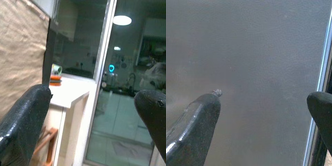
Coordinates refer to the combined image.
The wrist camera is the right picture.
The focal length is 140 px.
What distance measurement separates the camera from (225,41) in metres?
0.212

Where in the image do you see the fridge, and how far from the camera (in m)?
[246, 69], 0.208 m

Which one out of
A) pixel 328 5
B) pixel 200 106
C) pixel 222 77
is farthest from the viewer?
pixel 222 77

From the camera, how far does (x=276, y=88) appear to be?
0.648 ft

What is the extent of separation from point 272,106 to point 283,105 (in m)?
0.015

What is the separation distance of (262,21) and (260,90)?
0.097 meters

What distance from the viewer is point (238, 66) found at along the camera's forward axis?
0.694ft

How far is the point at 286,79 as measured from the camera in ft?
0.628

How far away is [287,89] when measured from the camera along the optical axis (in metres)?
0.193

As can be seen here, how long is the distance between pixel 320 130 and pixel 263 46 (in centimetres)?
14.0

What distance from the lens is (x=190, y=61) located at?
0.235 meters

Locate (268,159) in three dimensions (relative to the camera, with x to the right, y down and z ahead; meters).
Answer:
(0.030, 0.119, 0.213)

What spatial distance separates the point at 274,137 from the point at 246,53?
132mm

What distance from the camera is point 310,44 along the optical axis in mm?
175

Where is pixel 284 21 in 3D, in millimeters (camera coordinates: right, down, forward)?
(47, -81, 180)

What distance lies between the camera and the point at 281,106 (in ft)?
0.648

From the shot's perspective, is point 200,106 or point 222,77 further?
point 222,77
